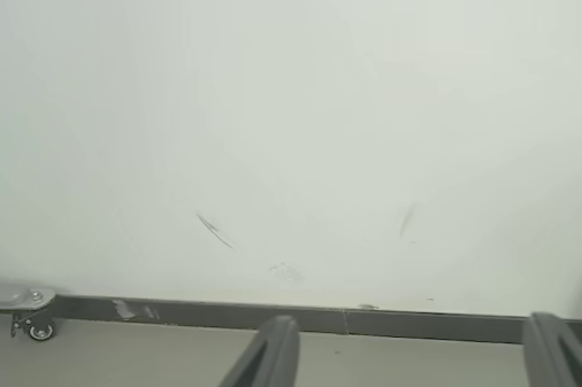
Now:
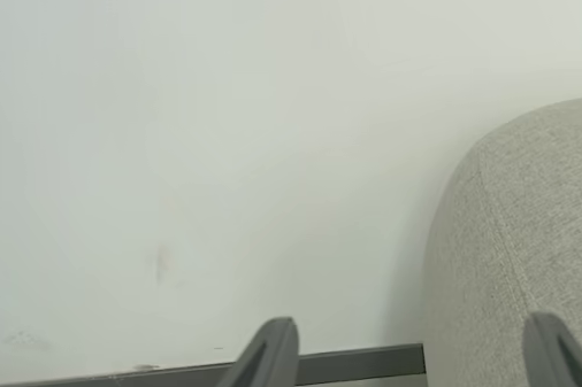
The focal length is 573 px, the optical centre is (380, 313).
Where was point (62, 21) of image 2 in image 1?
[392, 25]
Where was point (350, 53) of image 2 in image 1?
out of view
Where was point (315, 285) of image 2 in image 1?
[528, 255]
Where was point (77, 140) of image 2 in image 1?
[374, 116]
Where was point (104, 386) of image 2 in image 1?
[330, 318]
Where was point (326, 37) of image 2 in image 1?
out of view
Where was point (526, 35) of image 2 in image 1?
out of view
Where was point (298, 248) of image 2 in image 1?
[523, 221]
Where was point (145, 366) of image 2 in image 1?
[367, 306]
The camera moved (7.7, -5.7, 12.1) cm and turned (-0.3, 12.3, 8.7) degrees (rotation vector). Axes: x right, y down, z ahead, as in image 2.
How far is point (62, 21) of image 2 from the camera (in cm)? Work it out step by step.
In image 1: (392, 25)
Lens distortion: too large to triangulate
Estimated depth ~ 38.2 cm
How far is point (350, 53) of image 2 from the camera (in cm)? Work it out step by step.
In image 1: out of view, so can't triangulate
Estimated depth ~ 39.9 cm
